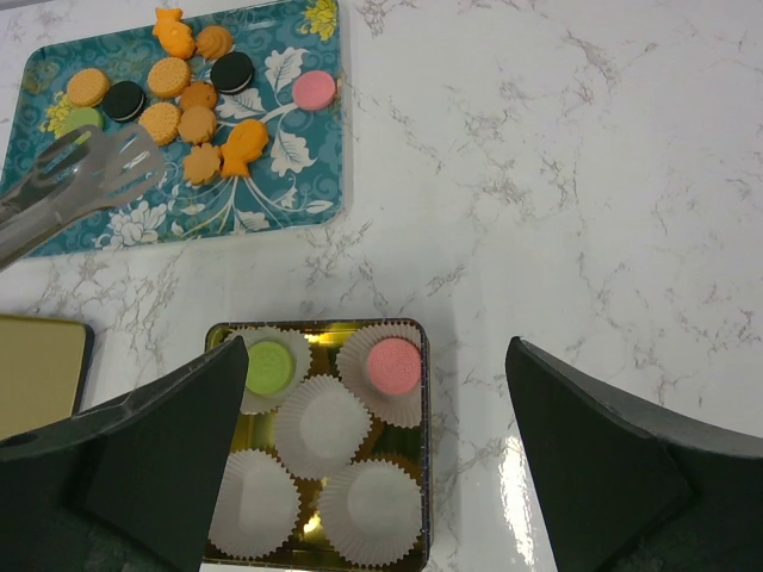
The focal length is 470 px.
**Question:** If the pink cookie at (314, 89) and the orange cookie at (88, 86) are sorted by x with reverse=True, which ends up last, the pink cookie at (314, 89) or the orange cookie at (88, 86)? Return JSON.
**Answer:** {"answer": "the orange cookie"}

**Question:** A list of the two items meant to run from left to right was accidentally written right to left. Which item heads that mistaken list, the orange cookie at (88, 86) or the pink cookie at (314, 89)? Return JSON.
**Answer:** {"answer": "the pink cookie"}

